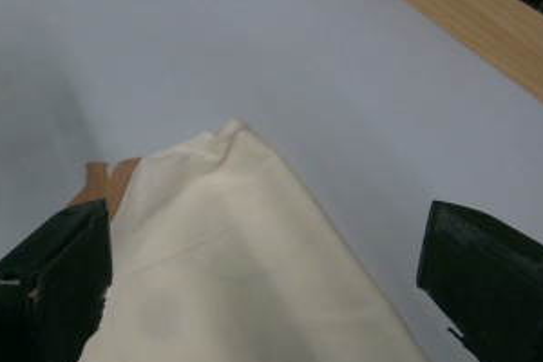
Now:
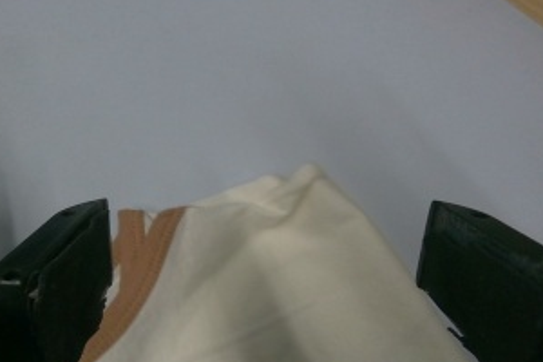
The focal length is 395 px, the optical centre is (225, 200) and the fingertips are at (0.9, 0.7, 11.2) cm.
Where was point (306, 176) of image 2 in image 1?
[233, 127]
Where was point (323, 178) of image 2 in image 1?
[246, 129]
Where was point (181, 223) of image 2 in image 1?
[136, 169]
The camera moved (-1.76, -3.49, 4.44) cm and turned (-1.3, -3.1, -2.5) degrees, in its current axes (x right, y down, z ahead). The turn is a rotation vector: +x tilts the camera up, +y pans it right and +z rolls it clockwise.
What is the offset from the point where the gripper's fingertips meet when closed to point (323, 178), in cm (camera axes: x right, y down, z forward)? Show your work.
Match in image 1: (246, 129)
Lens distortion: small
Without the rotation = (246, 129) rotated by (1.3, 3.1, 2.5) degrees = (271, 121)
Parallax in y = 121 − 178 = -57 px
Pixels from centre = 121 − 200 = -79 px
Depth = (focal length × move down − pixels from centre × move ahead) / parallax = (395 × (-3.49) − (-79) × 4.44) / (-57) = (-1378.55 − (-350.76)) / (-57) = -1027.79 / (-57) = 18.0 cm
Right of the camera = (x − centre x) × depth / focal length = (323 − 225) × 18.0 / 395 = 4.5 cm
Down from the camera = (y − centre y) × depth / focal length = (178 − 200) × 18.0 / 395 = -1.0 cm
From the fingertips = (right, down, depth) − fingertips = (4.5, -1.0, 18.0) − (0.9, 0.7, 11.2) = (3.6, -1.7, 6.8) cm
Between the fingers? no
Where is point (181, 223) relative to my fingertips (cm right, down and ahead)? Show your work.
Match in image 1: (136, 169)
Lens distortion: small
Without the rotation = (136, 169) rotated by (1.3, 3.1, 2.5) degrees = (160, 157)
Parallax in y = 157 − 223 = -66 px
Pixels from centre = 157 − 200 = -43 px
Depth = (focal length × move down − pixels from centre × move ahead) / parallax = (395 × (-3.49) − (-43) × 4.44) / (-66) = (-1378.55 − (-190.92)) / (-66) = -1187.63 / (-66) = 18.0 cm
Right of the camera = (x − centre x) × depth / focal length = (181 − 225) × 18.0 / 395 = -2.0 cm
Down from the camera = (y − centre y) × depth / focal length = (223 − 200) × 18.0 / 395 = 1.0 cm
From the fingertips = (right, down, depth) − fingertips = (-2.0, 1.0, 18.0) − (0.9, 0.7, 11.2) = (-2.9, 0.3, 6.8) cm
Between the fingers? no
